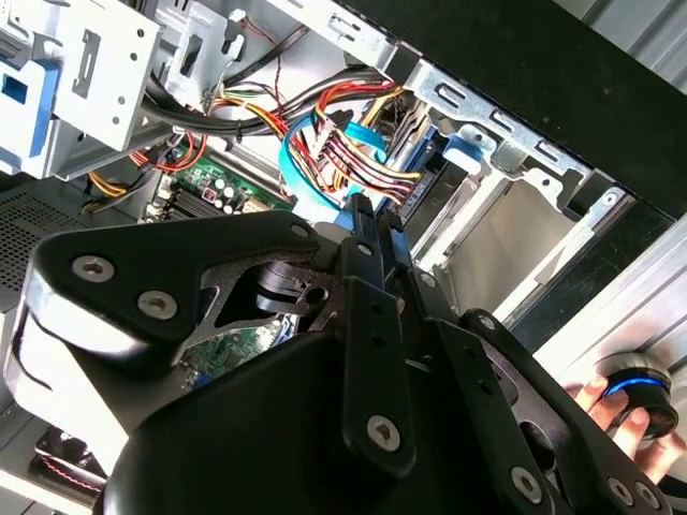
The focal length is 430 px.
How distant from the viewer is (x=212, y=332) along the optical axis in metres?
0.101

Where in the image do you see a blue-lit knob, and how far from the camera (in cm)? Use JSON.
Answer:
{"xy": [639, 392], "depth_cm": 37.3}

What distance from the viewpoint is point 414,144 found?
0.648 ft

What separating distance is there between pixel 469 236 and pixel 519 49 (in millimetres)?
222

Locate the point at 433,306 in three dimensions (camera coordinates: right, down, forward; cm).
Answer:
(2.5, 1.4, 11.8)

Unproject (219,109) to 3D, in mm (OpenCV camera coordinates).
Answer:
(-97, -116, 337)

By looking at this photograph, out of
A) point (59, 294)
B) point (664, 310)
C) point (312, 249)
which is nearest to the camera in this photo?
point (59, 294)

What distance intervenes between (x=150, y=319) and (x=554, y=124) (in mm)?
154

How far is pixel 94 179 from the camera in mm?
310

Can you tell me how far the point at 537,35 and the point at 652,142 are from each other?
59 mm

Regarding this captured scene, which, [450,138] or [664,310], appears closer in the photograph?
[450,138]

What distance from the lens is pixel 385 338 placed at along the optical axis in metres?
0.086

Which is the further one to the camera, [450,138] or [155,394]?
[450,138]

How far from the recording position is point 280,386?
0.244ft

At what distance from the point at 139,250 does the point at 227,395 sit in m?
0.033

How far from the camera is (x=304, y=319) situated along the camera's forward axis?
11.7cm

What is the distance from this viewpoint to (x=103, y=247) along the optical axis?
0.076 meters

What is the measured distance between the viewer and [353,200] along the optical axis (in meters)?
0.159
